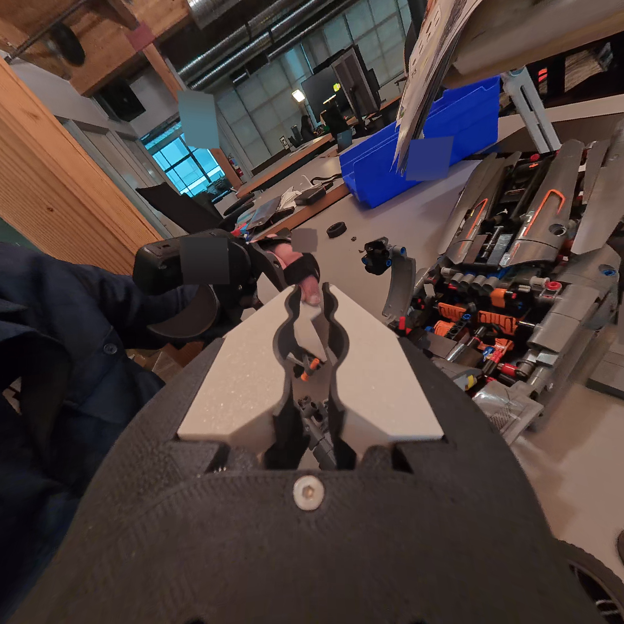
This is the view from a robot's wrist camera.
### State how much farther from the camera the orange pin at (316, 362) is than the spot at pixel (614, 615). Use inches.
Around 5.1 inches, I think.

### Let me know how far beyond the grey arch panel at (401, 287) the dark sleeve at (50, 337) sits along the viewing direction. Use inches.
The gap is 1.5 inches.

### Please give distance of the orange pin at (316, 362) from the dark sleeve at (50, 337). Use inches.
About 10.6 inches, straight-line.

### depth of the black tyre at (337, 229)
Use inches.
Depth: 21.5 inches.

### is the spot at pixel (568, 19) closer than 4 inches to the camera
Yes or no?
No.

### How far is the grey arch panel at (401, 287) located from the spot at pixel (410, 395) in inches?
I'd say 6.5 inches.

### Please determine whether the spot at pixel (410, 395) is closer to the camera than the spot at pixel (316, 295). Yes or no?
Yes.

